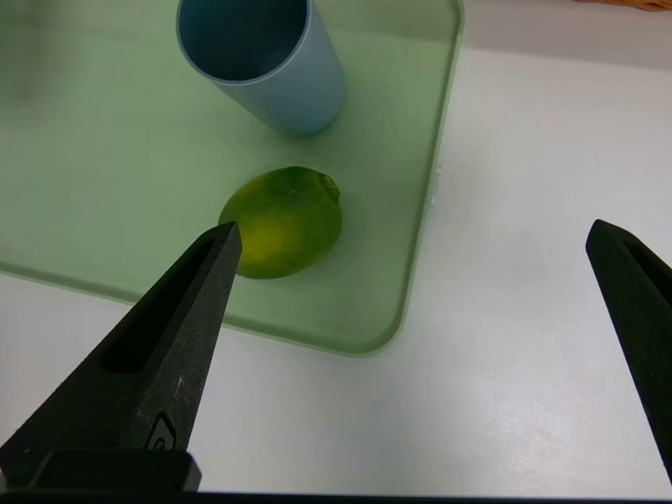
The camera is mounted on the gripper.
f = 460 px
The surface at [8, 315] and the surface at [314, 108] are 0.30 meters apart.
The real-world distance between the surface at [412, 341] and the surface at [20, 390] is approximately 0.31 meters.
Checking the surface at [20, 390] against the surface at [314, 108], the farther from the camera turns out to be the surface at [20, 390].
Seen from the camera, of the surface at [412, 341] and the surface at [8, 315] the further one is the surface at [8, 315].
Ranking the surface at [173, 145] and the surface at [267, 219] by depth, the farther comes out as the surface at [173, 145].
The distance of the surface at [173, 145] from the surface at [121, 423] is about 0.32 meters.
